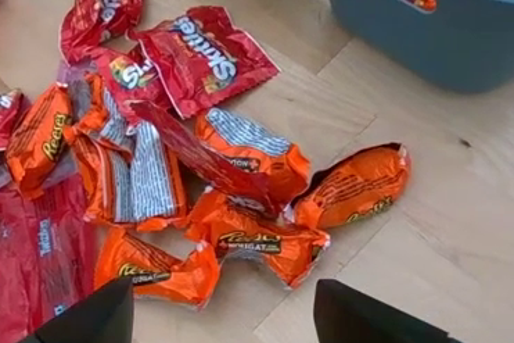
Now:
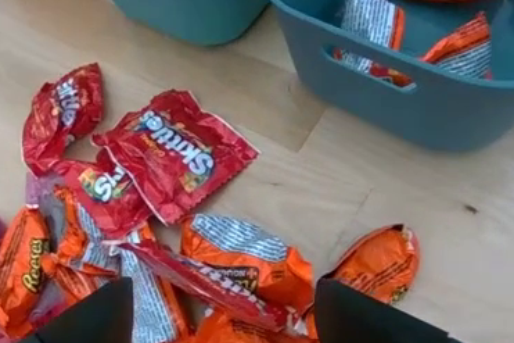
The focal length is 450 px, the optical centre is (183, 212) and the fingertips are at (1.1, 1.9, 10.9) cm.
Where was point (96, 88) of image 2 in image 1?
out of view
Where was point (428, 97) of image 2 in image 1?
[447, 18]
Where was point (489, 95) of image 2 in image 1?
[507, 14]
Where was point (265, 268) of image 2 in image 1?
[266, 161]
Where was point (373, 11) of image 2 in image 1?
out of view
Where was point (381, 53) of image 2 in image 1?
out of view
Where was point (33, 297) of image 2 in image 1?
[50, 165]
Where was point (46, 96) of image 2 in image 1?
out of view
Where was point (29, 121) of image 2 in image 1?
[71, 14]
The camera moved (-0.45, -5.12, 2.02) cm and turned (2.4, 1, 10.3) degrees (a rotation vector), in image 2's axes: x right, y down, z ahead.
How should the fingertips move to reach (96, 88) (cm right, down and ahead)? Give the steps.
In image 1: out of view, so can't triangulate
Estimated depth ~ 31.3 cm
Right of the camera = (x - centre x) * depth / focal length = (96 - 183) * 31.3 / 450 = -6.1 cm
Down from the camera = (y - centre y) * depth / focal length = (88 - 212) * 31.3 / 450 = -8.6 cm
Offset = (right, down, depth) - fingertips = (-6.1, -8.6, 31.3) - (1.1, 1.9, 10.9) = (-7.2, -10.5, 20.4) cm
If I closed now, would that point be between the fingertips? no
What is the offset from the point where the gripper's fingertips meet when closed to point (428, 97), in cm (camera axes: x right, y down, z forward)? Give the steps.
In image 1: (447, 18)
Lens distortion: small
Without the rotation = (447, 18) rotated by (-2.4, -1, -10.3) degrees = (396, 0)
Shift in y = 0 - 97 = -97 px
Pixels from centre = 0 - 212 = -212 px
Depth = (focal length * move down - pixels from centre * move ahead) / shift = (450 * (-5.12) - (-212) * 2.02) / (-97) = (-2304 - (-428.24)) / (-97) = -1875.76 / (-97) = 19.3 cm
Right of the camera = (x - centre x) * depth / focal length = (428 - 183) * 19.3 / 450 = 10.5 cm
Down from the camera = (y - centre y) * depth / focal length = (97 - 212) * 19.3 / 450 = -4.9 cm
Offset = (right, down, depth) - fingertips = (10.5, -4.9, 19.3) - (1.1, 1.9, 10.9) = (9.4, -6.8, 8.4) cm
If I closed now, would that point be between the fingertips? no
